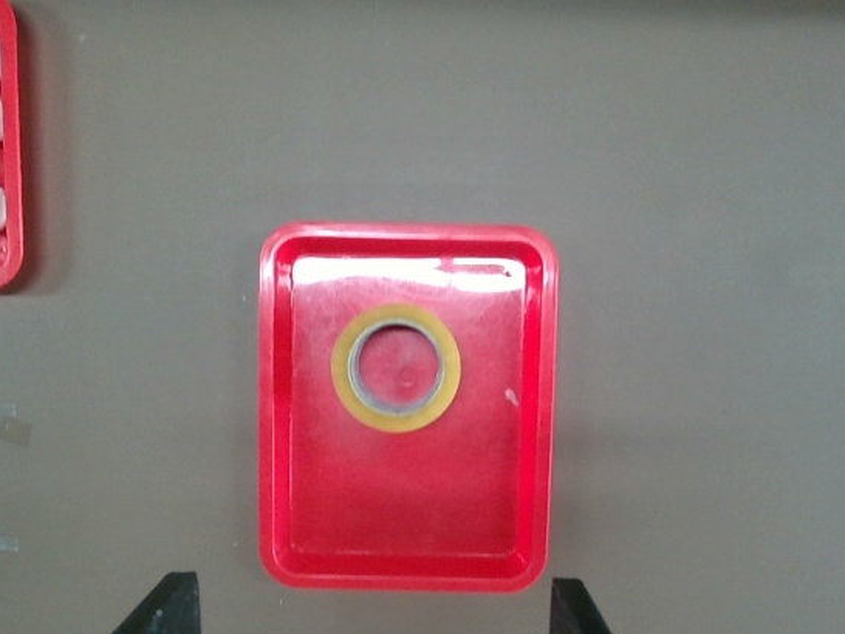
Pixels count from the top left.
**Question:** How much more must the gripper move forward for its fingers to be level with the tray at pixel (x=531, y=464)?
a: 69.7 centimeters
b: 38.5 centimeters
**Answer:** b

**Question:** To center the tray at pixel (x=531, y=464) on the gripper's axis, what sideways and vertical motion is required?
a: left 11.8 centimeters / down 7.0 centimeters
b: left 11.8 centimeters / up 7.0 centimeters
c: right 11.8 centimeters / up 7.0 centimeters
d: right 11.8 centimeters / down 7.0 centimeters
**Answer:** d

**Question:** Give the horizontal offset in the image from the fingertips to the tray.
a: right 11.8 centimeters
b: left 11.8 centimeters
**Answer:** a

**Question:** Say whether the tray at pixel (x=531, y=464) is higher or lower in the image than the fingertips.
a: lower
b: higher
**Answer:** b

